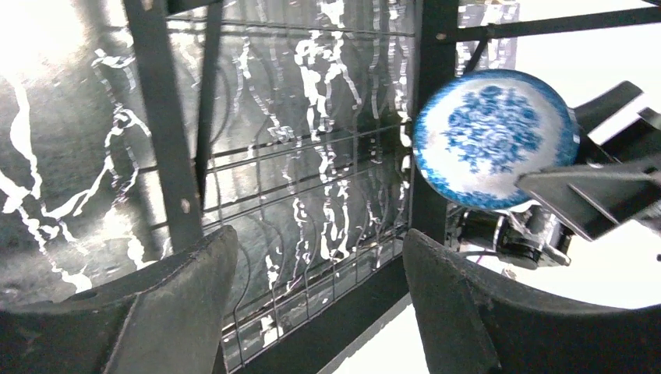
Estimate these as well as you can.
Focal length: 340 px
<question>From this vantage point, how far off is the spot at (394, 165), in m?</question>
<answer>It's about 0.398 metres away.</answer>
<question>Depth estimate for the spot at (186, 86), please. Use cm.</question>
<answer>The depth is 21.7 centimetres.</answer>
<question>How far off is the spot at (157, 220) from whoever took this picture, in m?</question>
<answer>0.218 metres or so.</answer>
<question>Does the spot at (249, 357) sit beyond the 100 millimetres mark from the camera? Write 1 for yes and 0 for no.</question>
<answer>1</answer>
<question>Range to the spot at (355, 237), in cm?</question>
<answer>Maybe 36.9 centimetres.</answer>
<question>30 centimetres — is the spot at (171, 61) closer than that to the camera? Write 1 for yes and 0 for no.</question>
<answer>1</answer>
